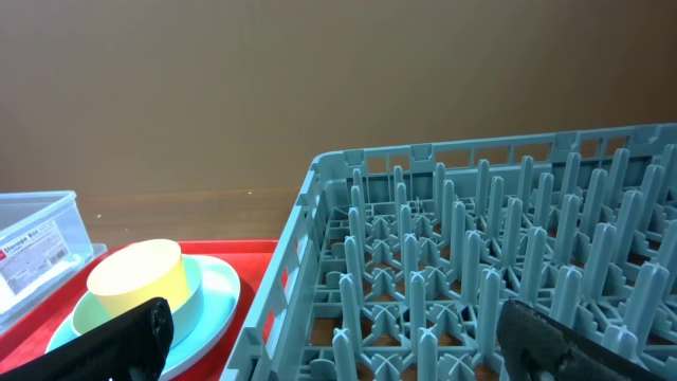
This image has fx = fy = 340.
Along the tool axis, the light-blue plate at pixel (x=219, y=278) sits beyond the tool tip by 236 mm.
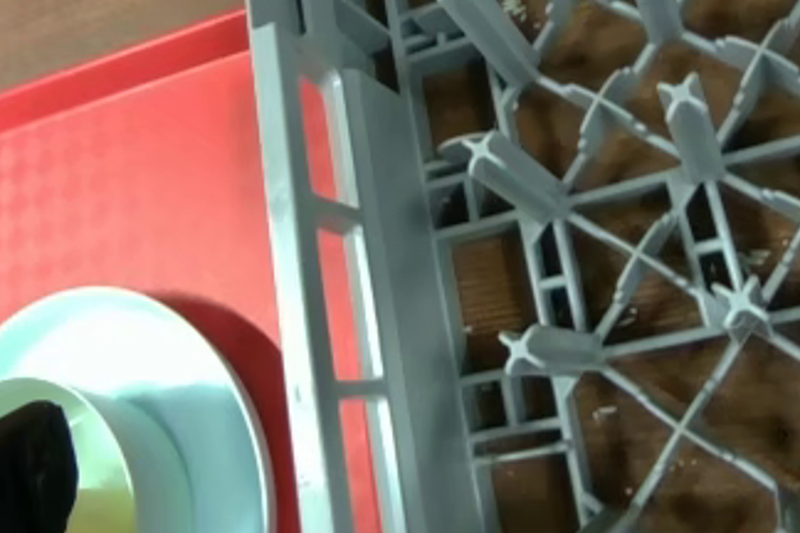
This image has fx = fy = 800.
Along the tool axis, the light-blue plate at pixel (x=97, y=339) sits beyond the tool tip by 204 mm.
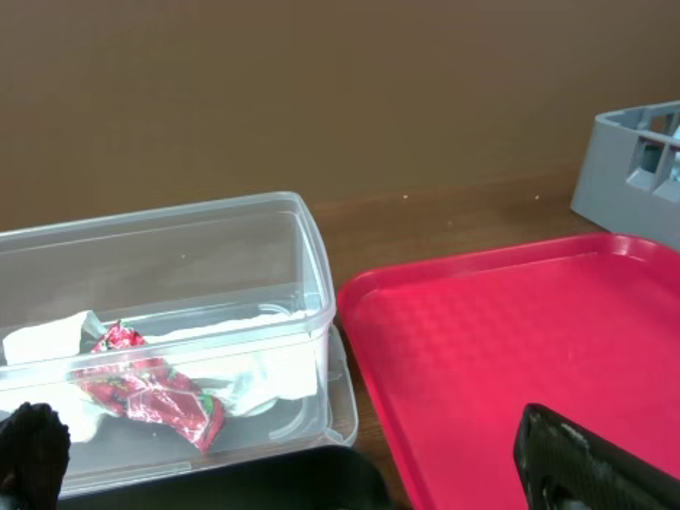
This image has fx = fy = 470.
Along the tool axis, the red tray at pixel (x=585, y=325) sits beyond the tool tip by 229 mm.
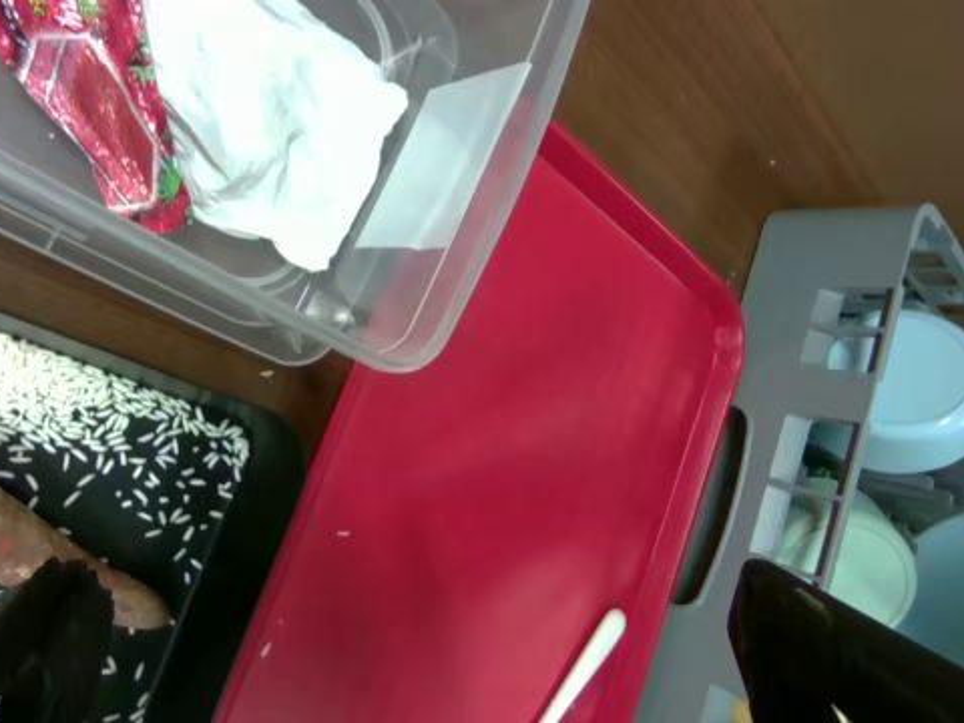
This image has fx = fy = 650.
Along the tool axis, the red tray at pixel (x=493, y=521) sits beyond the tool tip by 221 mm.
